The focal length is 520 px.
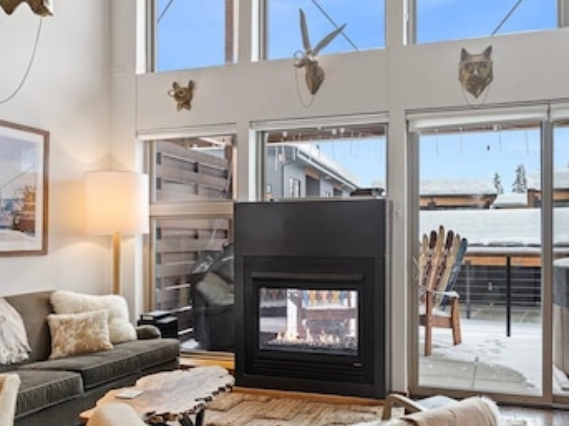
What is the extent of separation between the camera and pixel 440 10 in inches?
172

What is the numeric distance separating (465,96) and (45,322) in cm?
362

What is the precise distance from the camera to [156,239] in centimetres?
537

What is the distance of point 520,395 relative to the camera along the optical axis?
149 inches

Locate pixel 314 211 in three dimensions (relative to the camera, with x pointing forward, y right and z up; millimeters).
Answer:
(4274, 262, 8)

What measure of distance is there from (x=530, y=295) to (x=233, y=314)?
2.61 m

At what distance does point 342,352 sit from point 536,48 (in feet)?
9.22

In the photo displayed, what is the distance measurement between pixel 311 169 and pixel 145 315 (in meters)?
2.00

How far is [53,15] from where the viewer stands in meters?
4.79

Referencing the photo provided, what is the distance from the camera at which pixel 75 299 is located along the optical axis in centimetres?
429

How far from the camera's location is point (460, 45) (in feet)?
13.4

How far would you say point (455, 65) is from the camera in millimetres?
4079

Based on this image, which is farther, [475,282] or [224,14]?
[224,14]

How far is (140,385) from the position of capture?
2.92 metres

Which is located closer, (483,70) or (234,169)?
(483,70)

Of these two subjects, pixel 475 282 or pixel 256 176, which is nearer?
pixel 475 282

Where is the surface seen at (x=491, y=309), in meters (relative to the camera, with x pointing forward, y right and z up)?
(4.00, 1.68, -0.78)

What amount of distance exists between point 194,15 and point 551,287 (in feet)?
13.7

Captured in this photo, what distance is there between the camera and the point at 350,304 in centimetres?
419

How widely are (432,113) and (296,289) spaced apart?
1827mm

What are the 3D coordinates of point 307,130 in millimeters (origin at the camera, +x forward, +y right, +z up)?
(4732, 232, 733)
